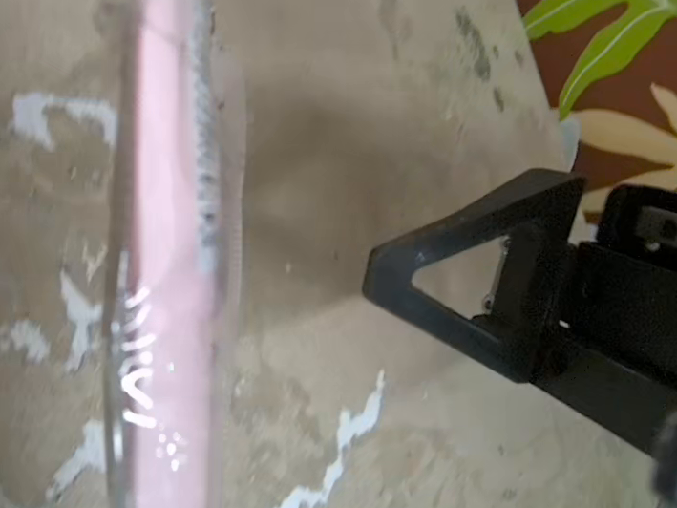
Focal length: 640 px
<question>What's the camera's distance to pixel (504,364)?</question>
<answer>23.4 cm.</answer>
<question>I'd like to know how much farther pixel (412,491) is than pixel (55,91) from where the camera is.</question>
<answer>12.2 cm.</answer>
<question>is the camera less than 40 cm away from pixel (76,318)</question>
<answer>Yes.</answer>
